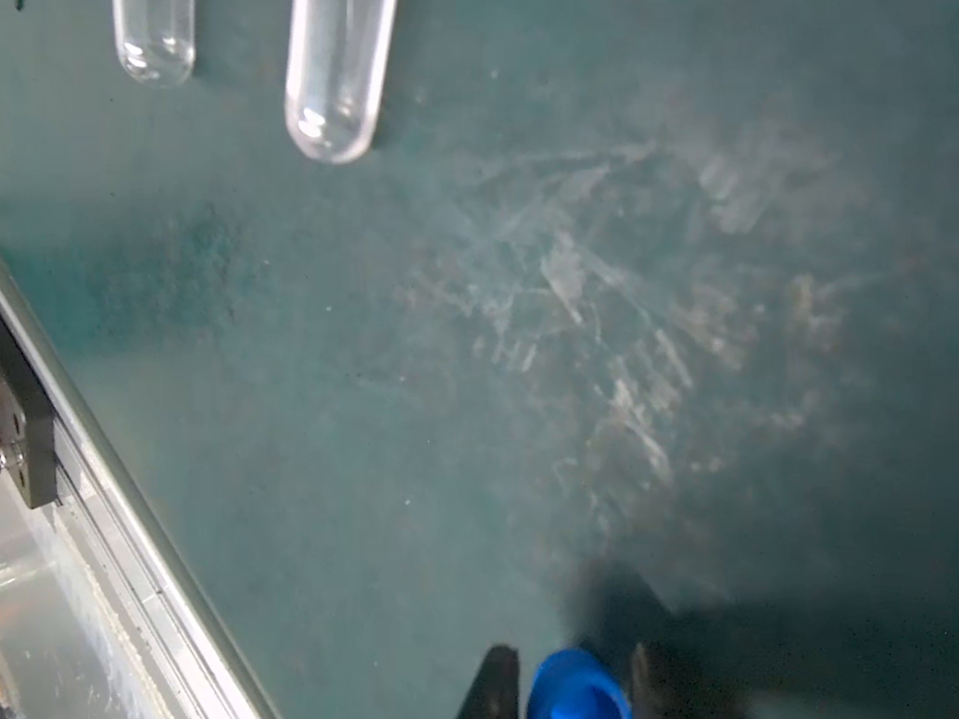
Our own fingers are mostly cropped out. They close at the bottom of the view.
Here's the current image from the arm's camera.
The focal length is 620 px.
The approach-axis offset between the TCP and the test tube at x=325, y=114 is 4.9 cm.
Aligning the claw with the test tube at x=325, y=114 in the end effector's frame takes 4.2 cm left and 7.1 cm up.
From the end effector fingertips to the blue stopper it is 0.7 cm.
